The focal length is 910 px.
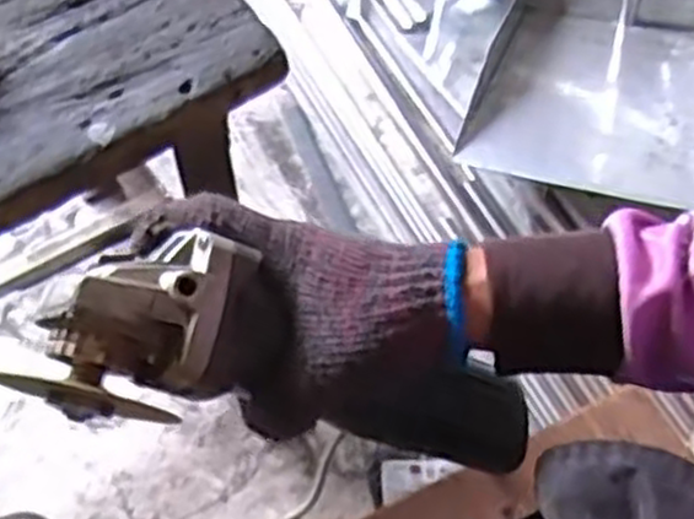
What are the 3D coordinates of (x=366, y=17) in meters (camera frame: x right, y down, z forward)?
(0.025, -0.312, 1.164)

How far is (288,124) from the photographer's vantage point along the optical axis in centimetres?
105.0

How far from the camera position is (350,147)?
103.6 cm

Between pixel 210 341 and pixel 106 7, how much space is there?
0.301 m

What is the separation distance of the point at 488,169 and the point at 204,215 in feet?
1.846

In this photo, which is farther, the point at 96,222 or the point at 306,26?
the point at 306,26

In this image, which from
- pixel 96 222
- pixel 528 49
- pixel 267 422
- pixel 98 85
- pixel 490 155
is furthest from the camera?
pixel 528 49

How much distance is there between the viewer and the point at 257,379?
42.7 cm

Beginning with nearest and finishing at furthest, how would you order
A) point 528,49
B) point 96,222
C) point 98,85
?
1. point 98,85
2. point 96,222
3. point 528,49

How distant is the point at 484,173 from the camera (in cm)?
97.2

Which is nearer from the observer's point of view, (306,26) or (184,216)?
(184,216)

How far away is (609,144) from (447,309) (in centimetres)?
58.9

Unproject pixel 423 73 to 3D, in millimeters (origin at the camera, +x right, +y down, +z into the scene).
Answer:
(89, -219, 1069)

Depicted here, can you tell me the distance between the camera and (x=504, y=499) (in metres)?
0.597

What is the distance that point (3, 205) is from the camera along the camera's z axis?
1.686 feet

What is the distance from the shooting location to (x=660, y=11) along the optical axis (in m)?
1.092

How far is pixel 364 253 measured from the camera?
435mm

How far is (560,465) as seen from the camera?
0.415 meters

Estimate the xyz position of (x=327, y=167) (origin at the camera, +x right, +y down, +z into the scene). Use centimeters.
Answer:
(-2.3, -10.4, 102.2)

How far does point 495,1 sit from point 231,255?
81.5cm

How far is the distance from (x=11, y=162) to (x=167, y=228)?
0.463 feet

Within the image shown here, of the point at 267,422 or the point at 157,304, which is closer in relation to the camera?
the point at 157,304

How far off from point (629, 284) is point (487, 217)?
0.605m
